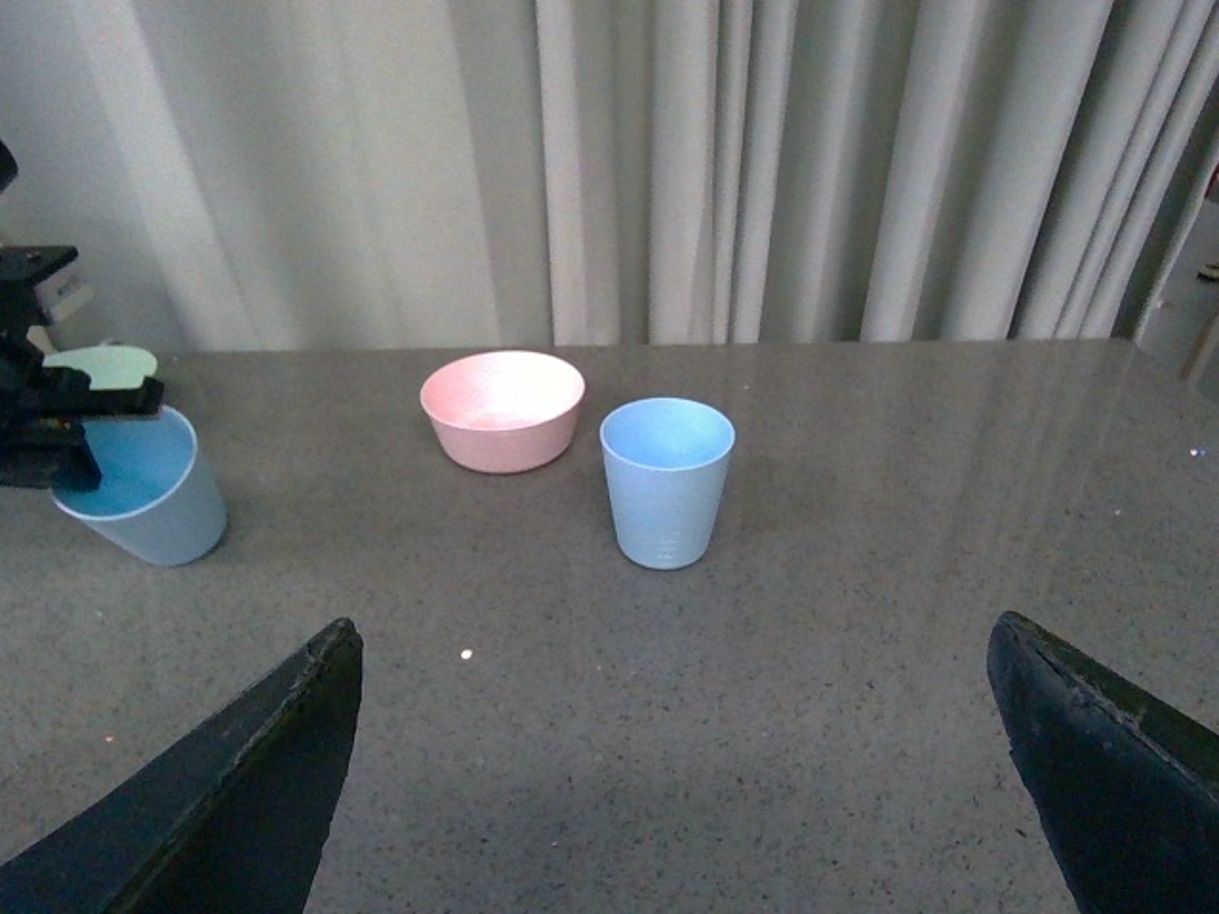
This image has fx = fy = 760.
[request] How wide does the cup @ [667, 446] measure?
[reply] 64 mm.
